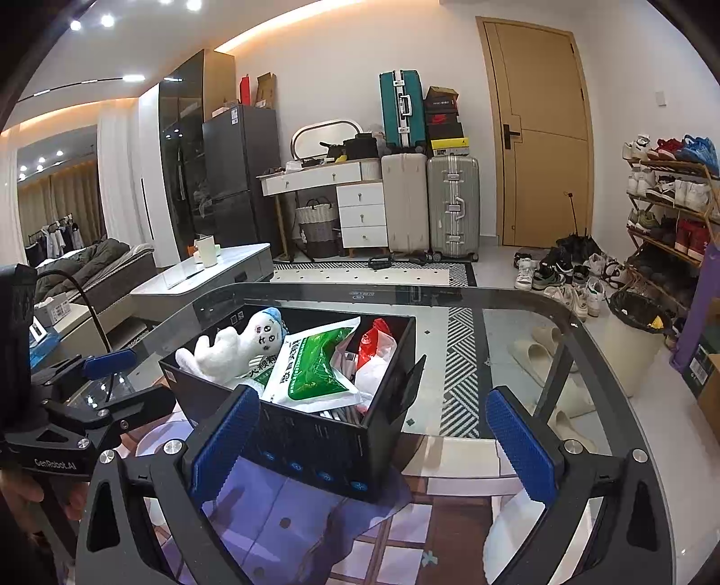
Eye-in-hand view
Okay, the surface at [424, 136] versus the surface at [159, 166]: which one's closer to the camera? Tell me briefly.
The surface at [424, 136] is the nearer one.
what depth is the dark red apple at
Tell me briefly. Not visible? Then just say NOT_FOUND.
NOT_FOUND
Checking: how far is the surface at [370, 497] from the surface at [438, 156]? Tell me briefly.
Around 6.2 ft, point to point.
Point to a green-and-white packet, then give the depth in feet. Not visible? Then just say NOT_FOUND.
[315, 369], 0.6 ft
Point to a red-and-white bag, then give the depth in feet. Not visible? Then just say NOT_FOUND.
[376, 356], 0.6 ft
Where in the image can you see a white plush toy? Not visible? Then just say NOT_FOUND.
[239, 347]
